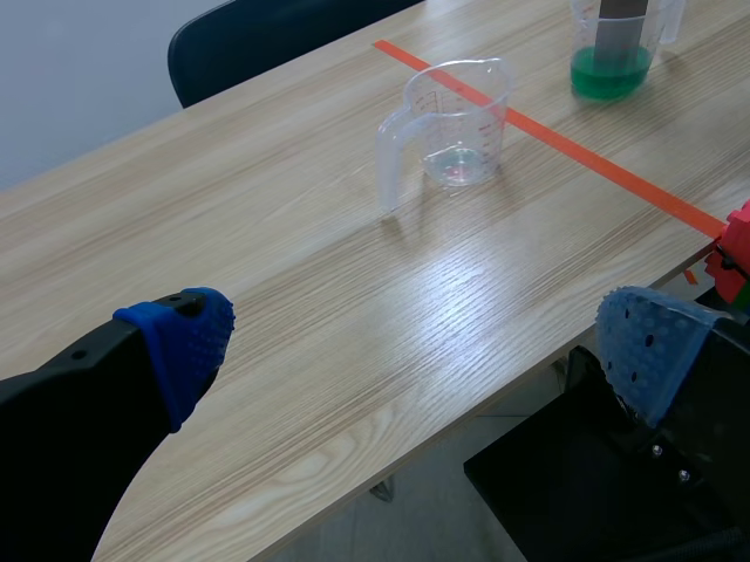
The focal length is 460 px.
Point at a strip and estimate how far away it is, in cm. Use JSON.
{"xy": [673, 205], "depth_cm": 37.8}
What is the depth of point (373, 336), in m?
0.35
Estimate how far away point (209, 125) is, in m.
0.60
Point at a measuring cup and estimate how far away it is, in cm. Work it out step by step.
Position in the image: (457, 131)
Edges: (377, 150), (505, 108)
Apparent size = sqrt((505 - 377)^2 + (150 - 108)^2) = 135 px
Actual size: about 11.2 cm
Distance = focal length * actual size / apparent size = 460 * 11.2 / 135 = 38.2 cm
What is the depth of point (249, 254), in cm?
43.5
